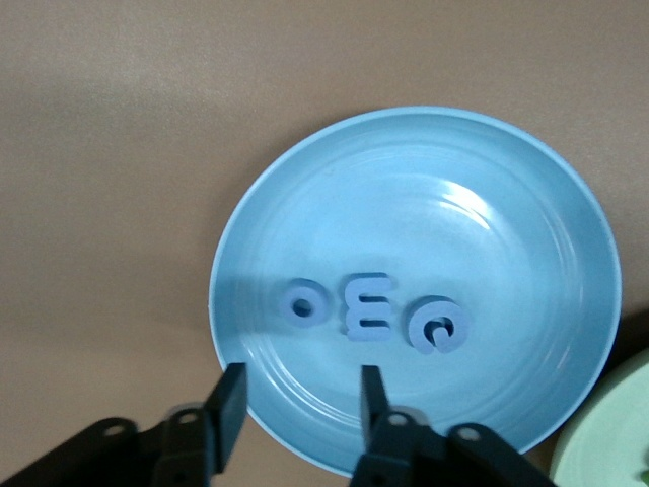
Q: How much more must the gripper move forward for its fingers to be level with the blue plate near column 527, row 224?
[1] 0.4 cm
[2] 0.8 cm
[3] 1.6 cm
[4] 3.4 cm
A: 4
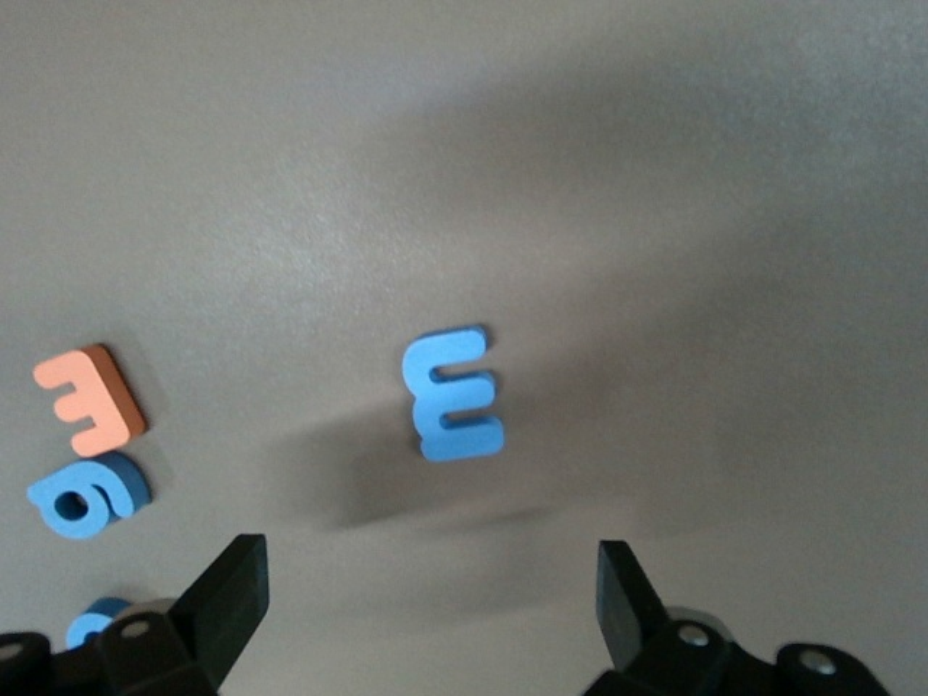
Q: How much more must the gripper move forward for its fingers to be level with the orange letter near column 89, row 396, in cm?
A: 0.7 cm
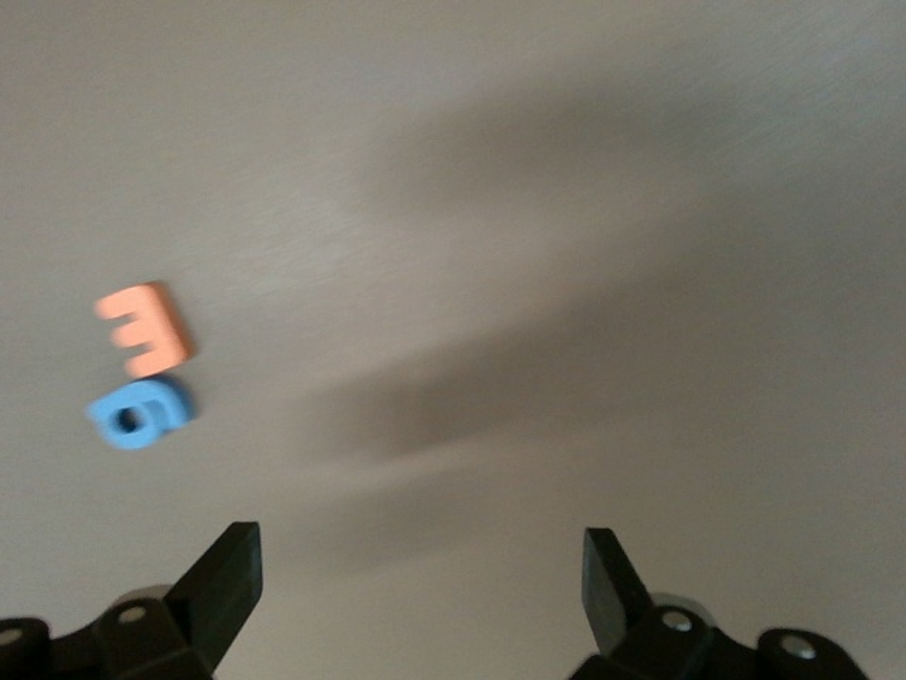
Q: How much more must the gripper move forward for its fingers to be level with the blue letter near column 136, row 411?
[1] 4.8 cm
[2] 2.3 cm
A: 1
